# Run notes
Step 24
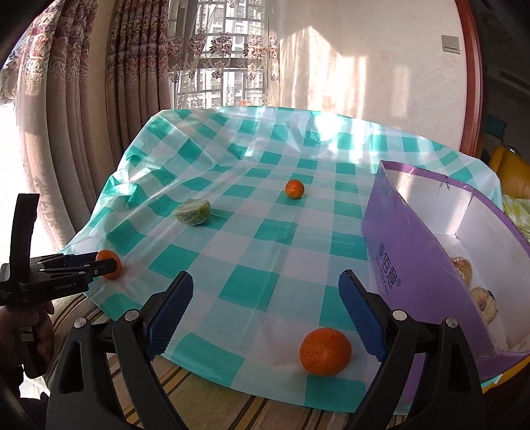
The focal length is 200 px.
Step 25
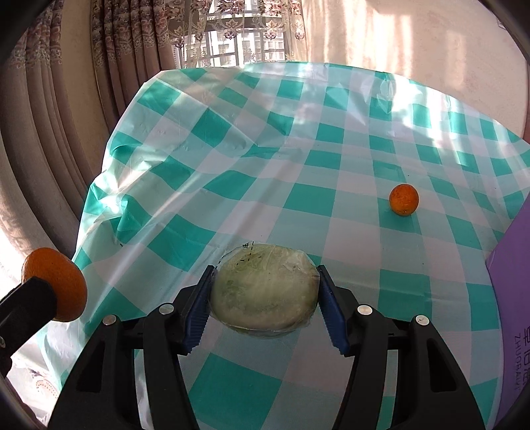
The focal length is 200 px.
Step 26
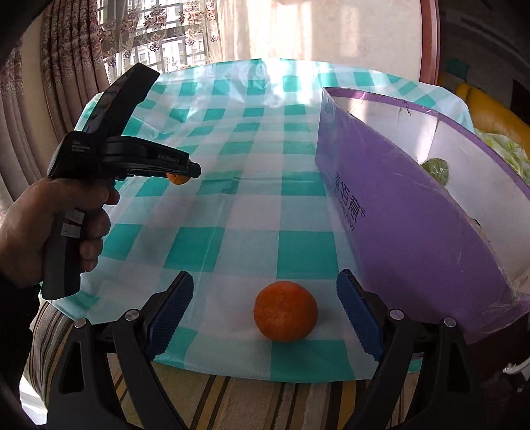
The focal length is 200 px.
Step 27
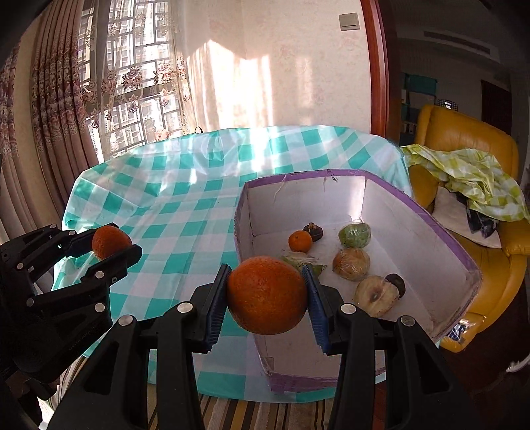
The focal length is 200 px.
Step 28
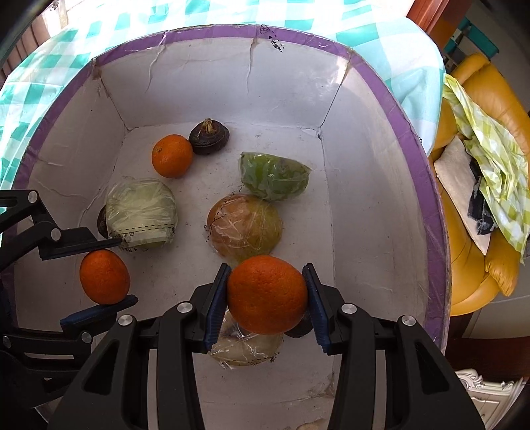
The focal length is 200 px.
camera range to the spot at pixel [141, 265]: 15.7 cm.
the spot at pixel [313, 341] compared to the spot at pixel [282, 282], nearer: The spot at pixel [282, 282].
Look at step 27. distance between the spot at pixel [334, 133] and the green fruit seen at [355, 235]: 43.0 cm.
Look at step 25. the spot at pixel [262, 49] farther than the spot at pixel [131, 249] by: 78.7 cm.
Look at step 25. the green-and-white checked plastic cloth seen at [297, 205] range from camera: 23.7 cm.
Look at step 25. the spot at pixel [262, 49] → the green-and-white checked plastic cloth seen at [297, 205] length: 130.8 cm.
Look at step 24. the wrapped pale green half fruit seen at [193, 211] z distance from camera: 29.3 cm.
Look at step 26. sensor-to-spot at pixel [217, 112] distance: 51.7 cm.
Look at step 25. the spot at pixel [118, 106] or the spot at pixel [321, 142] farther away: The spot at pixel [118, 106].
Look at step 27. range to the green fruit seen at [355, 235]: 30.8 cm.
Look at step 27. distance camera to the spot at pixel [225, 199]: 55.2 cm.
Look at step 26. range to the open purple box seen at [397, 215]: 9.9 cm.
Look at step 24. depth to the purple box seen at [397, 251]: 16.7 cm.
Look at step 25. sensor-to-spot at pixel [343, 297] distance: 8.5 cm.
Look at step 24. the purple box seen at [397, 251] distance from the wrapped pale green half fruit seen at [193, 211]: 27.1 cm.
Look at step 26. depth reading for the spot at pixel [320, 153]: 26.2 cm.
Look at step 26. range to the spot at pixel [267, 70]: 49.5 cm.
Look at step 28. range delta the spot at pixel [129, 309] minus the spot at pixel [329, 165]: -5.4 cm.
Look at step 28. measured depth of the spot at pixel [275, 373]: 14.2 cm.
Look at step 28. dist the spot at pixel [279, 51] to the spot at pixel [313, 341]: 25.7 cm.
